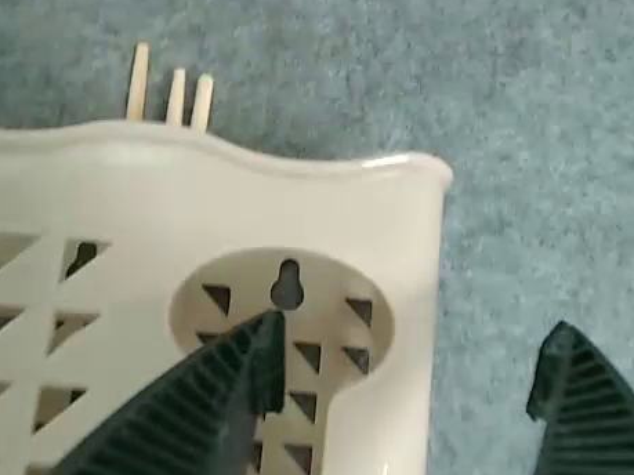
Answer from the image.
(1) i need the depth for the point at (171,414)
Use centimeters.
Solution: About 9.5 centimeters from the camera.
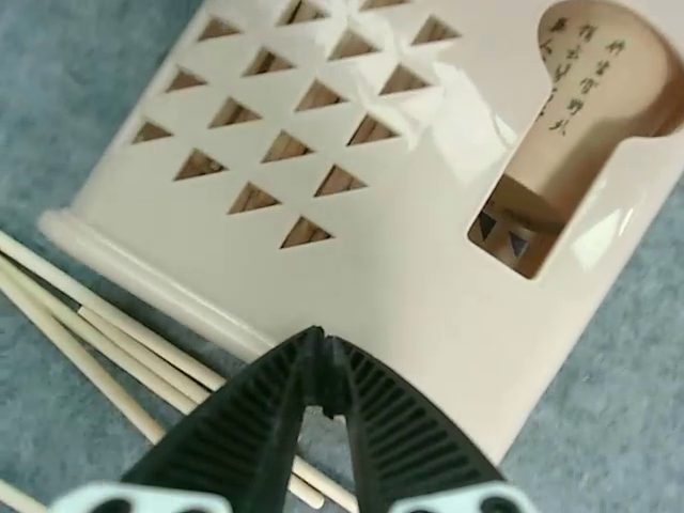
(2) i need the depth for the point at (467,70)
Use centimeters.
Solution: About 14.9 centimeters from the camera.
